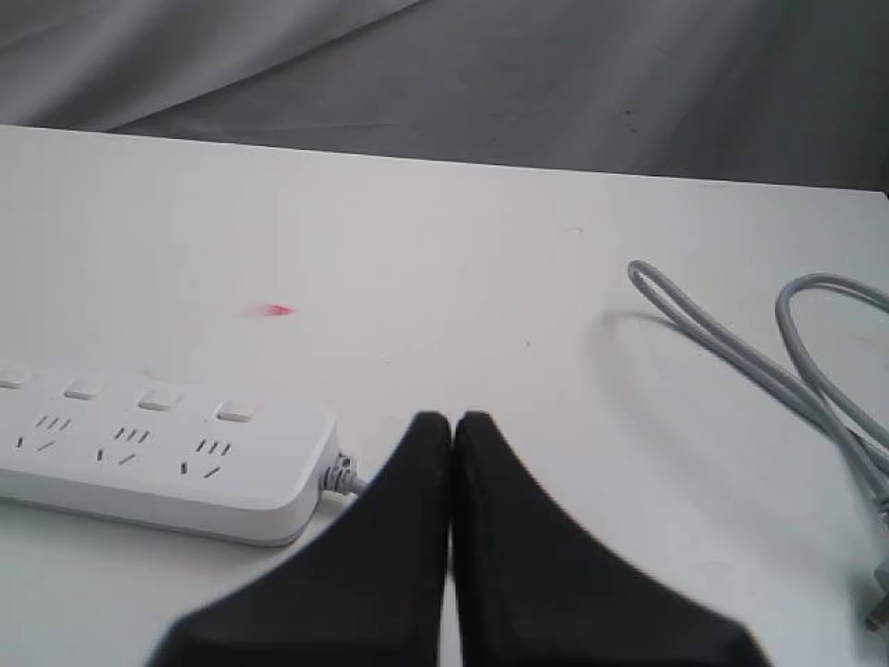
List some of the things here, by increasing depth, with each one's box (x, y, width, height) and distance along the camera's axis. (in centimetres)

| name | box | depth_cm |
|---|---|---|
| white power strip | [0, 363, 339, 182] | 31.3 |
| gray cable | [319, 453, 49, 42] | 32.8 |
| gray cable | [628, 260, 261, 253] | 40.2 |

